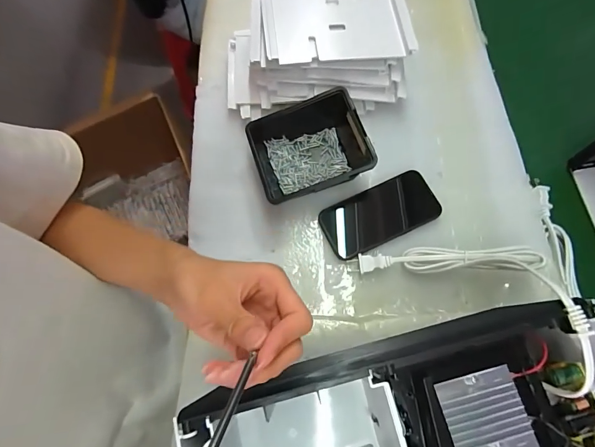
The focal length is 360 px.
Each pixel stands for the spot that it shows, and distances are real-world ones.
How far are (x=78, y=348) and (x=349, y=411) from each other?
28.9 centimetres

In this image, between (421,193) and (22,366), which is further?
(421,193)

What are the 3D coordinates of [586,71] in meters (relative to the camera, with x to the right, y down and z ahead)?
(1.192, -0.627, 1.479)

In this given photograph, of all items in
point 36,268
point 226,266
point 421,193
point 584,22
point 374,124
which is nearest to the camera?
point 226,266

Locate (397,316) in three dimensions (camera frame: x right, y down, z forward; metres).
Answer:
(0.117, 0.109, 0.421)

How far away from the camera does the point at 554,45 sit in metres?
1.475

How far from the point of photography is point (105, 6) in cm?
151.6

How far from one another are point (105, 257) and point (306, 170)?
0.262 meters

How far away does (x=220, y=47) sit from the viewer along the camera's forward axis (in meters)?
0.547

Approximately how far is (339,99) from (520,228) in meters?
0.277

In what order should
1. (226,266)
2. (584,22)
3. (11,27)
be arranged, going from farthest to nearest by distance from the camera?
1. (11,27)
2. (584,22)
3. (226,266)

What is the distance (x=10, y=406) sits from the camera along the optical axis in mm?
279

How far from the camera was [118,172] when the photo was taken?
1238mm

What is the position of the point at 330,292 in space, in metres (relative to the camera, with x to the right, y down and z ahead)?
(0.041, 0.085, 0.441)

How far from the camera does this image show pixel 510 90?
170.2cm

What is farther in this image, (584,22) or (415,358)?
(584,22)

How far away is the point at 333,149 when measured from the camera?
501 millimetres

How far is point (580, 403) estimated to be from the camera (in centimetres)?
30.1

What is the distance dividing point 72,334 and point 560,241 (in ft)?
1.860

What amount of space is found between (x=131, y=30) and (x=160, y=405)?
1579 mm

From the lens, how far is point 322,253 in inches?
17.95

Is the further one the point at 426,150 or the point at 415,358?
the point at 426,150

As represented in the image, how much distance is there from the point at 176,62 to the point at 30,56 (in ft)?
2.807
